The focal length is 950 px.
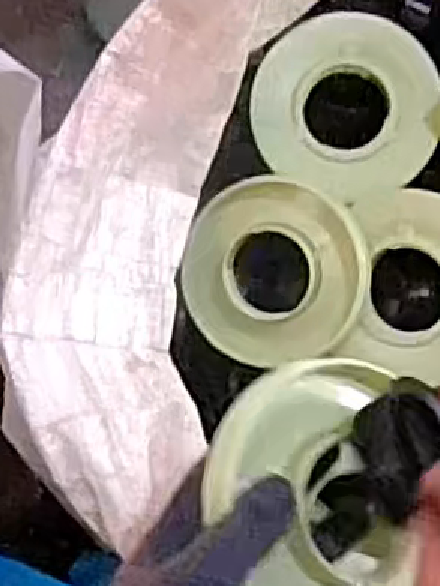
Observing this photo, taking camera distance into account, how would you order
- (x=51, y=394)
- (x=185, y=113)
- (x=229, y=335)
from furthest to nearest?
(x=229, y=335) > (x=185, y=113) > (x=51, y=394)

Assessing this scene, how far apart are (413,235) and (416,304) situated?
4.8cm

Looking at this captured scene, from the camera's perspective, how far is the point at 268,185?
649mm

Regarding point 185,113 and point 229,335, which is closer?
point 185,113

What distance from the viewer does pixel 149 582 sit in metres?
0.357

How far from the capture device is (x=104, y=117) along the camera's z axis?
1.856 feet

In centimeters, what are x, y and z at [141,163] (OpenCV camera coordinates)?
(-5.1, -8.4, 61.0)

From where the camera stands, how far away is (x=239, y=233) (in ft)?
2.136

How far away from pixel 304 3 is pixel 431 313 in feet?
0.735

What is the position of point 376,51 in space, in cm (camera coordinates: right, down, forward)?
(10.8, -16.7, 65.4)

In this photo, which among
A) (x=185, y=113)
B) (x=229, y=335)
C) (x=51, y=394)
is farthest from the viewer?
(x=229, y=335)

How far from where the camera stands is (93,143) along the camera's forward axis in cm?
56.4

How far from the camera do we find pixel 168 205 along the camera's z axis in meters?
0.630

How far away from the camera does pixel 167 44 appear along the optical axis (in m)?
0.560

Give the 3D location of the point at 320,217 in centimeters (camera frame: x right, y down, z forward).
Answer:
(6.9, -5.2, 64.5)

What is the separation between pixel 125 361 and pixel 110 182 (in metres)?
0.115

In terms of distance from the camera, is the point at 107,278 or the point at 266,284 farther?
the point at 266,284

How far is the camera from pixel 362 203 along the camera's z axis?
650 millimetres

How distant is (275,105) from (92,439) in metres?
0.272

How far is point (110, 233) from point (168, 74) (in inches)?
4.25

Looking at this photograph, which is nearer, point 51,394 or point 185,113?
point 51,394

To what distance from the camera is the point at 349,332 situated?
646 mm

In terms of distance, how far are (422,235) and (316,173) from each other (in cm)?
8.5
